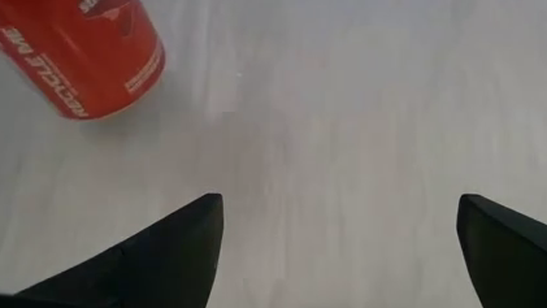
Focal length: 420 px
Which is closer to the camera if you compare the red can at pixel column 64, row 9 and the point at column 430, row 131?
the red can at pixel column 64, row 9
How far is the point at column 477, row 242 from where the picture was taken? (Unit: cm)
9.3 cm
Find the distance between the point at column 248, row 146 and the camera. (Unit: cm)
22.2 cm
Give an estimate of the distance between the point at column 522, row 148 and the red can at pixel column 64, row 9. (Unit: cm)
21.7 cm
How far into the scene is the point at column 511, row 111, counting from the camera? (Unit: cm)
21.6 cm
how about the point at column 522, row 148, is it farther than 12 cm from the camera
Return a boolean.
true
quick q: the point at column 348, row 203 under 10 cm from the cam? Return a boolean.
false
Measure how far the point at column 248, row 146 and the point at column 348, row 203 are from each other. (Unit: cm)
6.0 cm
